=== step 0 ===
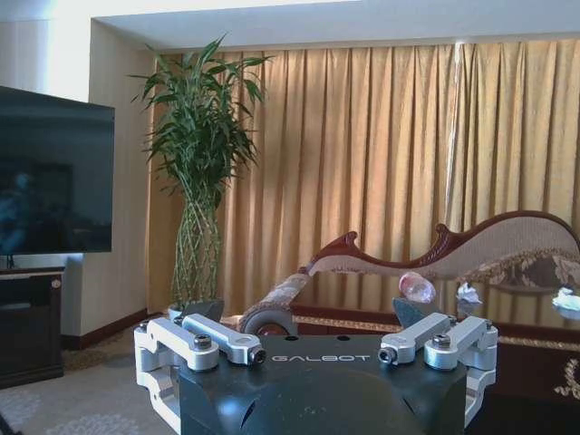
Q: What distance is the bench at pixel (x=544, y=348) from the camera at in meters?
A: It's roughly 0.69 meters from the lens.
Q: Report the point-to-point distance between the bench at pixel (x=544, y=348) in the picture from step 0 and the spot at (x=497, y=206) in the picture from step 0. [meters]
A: Looks like 2.30 meters.
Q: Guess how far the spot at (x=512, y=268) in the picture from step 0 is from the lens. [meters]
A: It's 1.92 meters away.
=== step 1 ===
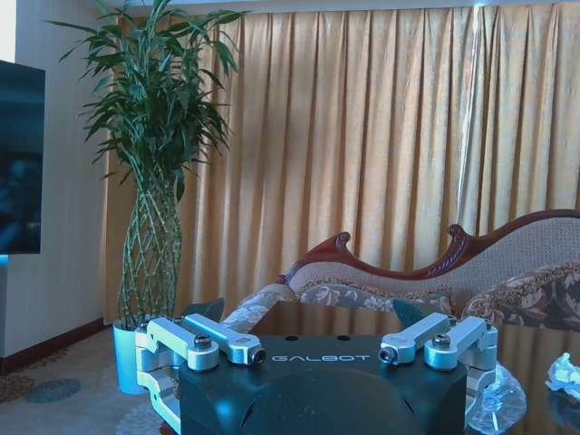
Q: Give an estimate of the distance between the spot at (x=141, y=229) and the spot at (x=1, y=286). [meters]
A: Around 0.86 meters, point to point.
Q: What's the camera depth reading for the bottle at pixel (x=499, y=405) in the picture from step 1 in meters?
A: Around 0.31 meters.
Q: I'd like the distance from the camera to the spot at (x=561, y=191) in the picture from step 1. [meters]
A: I'd estimate 2.19 meters.
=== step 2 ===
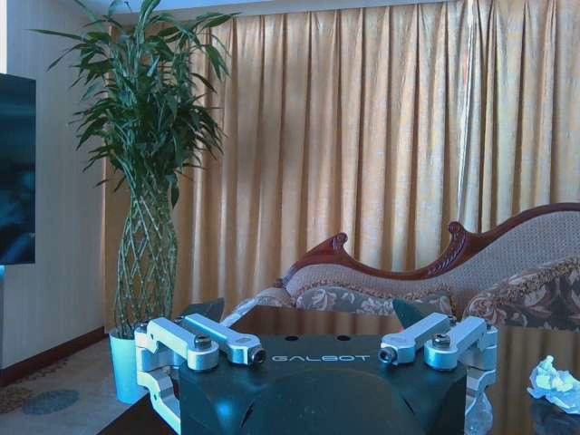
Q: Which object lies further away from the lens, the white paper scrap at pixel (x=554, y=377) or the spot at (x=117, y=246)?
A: Farther: the spot at (x=117, y=246)
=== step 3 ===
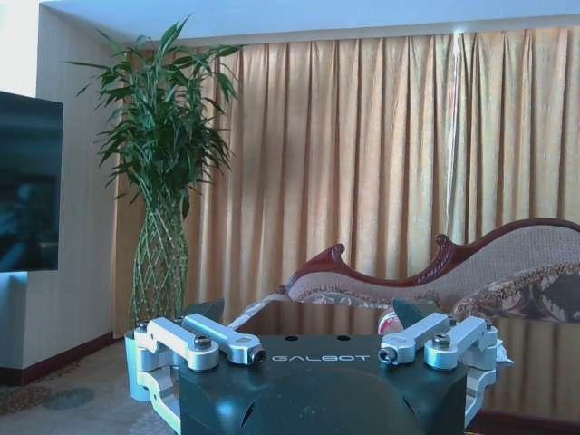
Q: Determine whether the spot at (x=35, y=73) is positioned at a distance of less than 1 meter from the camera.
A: No.
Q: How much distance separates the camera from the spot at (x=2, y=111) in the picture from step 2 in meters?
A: Close to 1.70 meters.
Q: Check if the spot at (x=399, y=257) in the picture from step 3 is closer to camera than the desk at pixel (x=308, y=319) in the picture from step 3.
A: No.
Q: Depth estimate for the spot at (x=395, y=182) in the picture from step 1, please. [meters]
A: About 2.32 meters from the camera.
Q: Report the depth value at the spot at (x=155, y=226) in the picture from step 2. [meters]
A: Roughly 1.82 meters.
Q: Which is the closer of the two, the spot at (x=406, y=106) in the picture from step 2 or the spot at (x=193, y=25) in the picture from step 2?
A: The nearer one is the spot at (x=193, y=25) in the picture from step 2.
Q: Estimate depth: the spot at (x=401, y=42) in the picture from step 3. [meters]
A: 2.47 meters.
